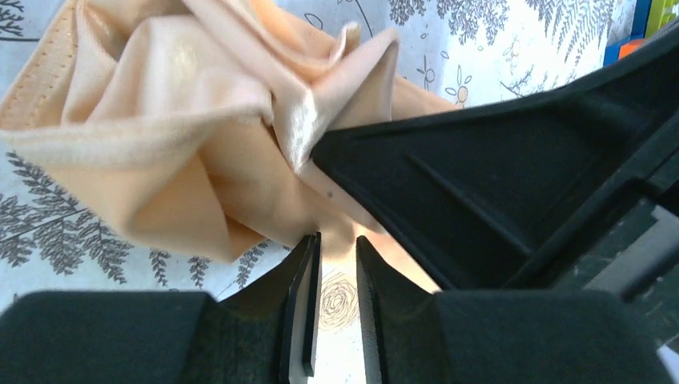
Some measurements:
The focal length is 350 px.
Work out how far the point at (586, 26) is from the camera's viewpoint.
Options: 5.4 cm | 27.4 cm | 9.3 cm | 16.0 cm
27.4 cm

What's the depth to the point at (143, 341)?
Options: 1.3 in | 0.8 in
1.3 in

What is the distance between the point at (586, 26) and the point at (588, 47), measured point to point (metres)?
0.020 m

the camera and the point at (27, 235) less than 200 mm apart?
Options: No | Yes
Yes

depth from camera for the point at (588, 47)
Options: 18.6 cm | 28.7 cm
28.7 cm

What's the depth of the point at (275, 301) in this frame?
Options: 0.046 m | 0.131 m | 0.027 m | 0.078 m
0.078 m

